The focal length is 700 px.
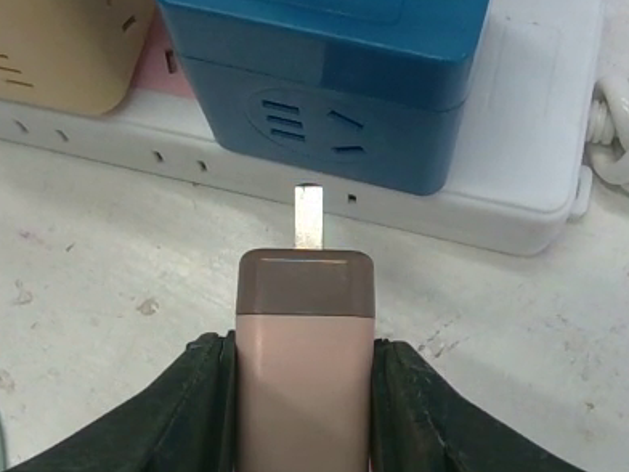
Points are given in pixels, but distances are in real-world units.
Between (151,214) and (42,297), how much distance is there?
39 millimetres

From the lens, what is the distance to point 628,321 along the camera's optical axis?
0.612ft

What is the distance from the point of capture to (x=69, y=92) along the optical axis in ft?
0.552

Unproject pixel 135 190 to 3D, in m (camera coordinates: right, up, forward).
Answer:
(-0.053, 0.013, 0.209)

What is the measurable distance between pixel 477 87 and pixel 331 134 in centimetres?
5.1

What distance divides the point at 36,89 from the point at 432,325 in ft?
0.387

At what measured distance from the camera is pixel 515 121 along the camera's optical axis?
0.176 meters

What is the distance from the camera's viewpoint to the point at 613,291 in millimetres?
190

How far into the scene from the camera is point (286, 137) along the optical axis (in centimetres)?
15.6

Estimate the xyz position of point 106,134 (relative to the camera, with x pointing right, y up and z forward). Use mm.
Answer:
(-57, 28, 192)

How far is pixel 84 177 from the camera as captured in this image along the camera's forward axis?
0.211 metres

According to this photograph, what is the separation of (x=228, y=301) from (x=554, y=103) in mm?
101

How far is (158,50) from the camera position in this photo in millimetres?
188

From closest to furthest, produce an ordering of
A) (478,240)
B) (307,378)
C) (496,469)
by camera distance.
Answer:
1. (496,469)
2. (307,378)
3. (478,240)

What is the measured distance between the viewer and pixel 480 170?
172mm

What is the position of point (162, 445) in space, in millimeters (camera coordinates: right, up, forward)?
(-19, -26, 86)

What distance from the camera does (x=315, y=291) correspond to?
130 millimetres

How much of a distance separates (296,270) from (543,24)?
10.3 centimetres

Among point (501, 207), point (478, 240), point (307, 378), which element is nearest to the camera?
point (307, 378)

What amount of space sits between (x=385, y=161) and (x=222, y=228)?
0.066 m

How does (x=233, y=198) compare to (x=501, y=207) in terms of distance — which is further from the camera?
(x=233, y=198)

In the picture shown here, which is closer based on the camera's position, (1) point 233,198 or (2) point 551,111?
(2) point 551,111

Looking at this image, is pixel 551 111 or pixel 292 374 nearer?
pixel 292 374
